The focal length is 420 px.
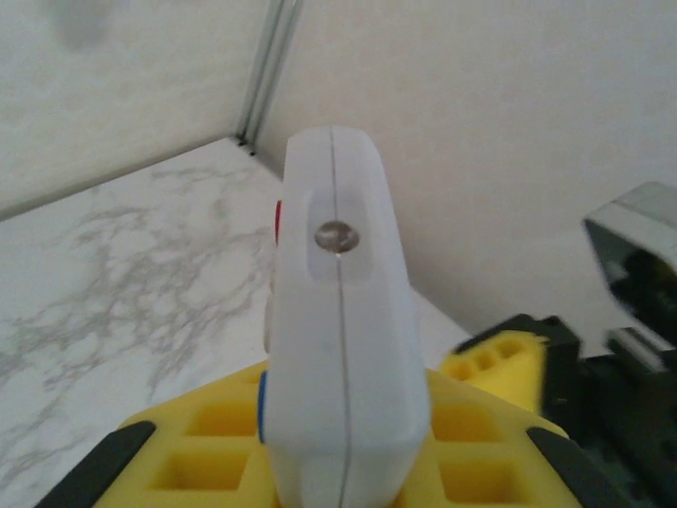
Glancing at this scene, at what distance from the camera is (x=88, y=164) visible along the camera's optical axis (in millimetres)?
535

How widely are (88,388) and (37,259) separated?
16.6cm

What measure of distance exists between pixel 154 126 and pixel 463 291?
0.544m

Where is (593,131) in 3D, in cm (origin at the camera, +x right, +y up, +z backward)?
(31.1, 14.6, -49.6)

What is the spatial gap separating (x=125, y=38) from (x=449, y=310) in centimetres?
58.7

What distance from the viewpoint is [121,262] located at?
1.621ft

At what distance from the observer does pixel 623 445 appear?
15.9 cm

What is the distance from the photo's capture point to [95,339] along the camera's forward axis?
0.427 m

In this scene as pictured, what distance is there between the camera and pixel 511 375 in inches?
6.64

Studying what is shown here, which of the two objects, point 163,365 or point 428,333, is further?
point 428,333

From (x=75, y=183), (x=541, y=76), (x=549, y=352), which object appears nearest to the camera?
(x=549, y=352)

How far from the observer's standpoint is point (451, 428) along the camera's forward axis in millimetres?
66

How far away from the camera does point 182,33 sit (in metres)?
0.519

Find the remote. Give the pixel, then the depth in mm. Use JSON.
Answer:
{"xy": [341, 318], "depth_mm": 51}

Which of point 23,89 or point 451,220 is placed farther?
point 451,220

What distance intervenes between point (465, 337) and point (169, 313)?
43.4 cm

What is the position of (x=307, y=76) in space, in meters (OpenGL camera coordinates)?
(-0.049, 0.287, -0.676)

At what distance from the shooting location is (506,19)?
493mm
